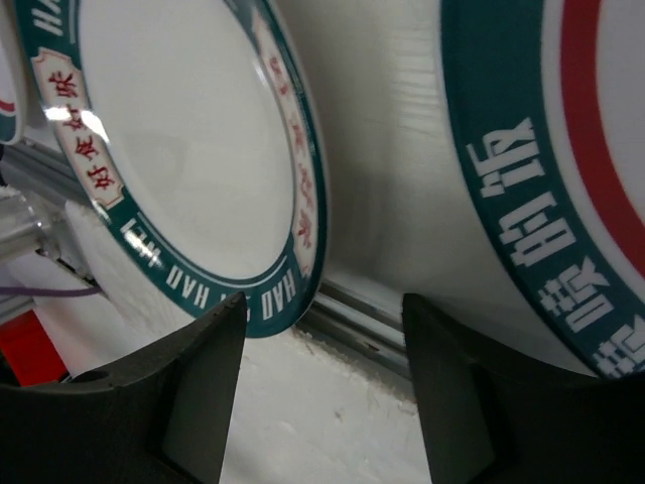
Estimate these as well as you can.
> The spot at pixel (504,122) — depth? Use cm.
8.2
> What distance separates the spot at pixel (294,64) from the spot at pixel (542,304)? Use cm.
8.9
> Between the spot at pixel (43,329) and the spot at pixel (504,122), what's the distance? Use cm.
91.5
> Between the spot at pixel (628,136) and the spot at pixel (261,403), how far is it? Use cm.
24.5
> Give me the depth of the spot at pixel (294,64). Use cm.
11.0
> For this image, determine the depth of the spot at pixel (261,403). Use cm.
26.1
